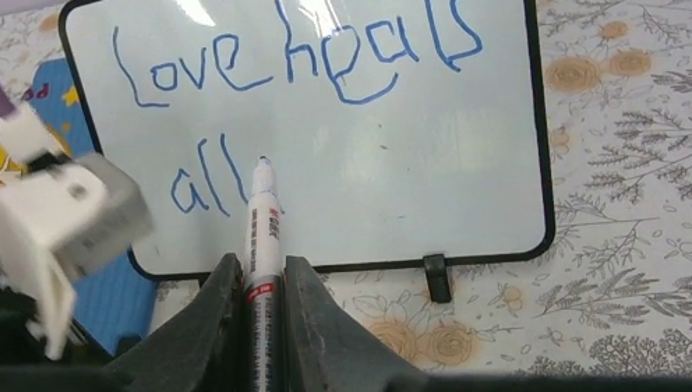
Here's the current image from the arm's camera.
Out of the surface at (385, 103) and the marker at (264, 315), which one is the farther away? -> surface at (385, 103)
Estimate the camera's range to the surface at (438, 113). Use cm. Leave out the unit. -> 36.1
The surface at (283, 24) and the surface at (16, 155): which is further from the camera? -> surface at (283, 24)
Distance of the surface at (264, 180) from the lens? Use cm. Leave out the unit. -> 18.6
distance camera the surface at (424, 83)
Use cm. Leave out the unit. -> 35.6
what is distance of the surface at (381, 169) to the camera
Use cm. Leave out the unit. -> 38.1
